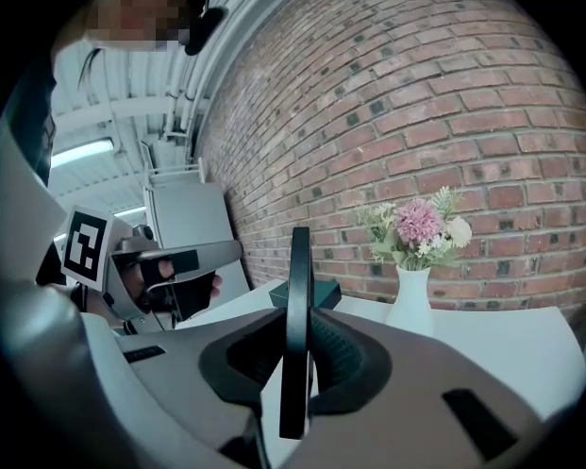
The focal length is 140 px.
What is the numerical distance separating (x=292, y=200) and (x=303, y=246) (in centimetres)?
52.5

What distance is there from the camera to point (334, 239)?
50.7 cm

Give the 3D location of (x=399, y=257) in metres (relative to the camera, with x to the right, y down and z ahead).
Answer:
(0.178, 0.038, 0.205)

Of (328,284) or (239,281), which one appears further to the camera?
(239,281)

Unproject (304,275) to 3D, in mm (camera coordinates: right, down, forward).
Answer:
(9, 32, 109)

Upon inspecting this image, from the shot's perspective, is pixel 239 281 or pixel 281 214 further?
pixel 239 281

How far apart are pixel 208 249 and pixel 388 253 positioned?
26.8 cm

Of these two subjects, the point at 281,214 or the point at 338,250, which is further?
the point at 281,214

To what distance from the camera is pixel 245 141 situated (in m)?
0.784

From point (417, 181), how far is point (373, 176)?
0.122 m

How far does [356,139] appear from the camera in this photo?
0.365 m

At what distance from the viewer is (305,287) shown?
0.105 meters

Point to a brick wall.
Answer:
(446, 118)

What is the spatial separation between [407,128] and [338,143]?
0.691ft

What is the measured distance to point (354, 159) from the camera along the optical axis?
38.6 cm

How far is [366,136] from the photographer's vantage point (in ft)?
1.118

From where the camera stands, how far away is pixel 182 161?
1913 millimetres

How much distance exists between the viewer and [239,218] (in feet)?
3.504
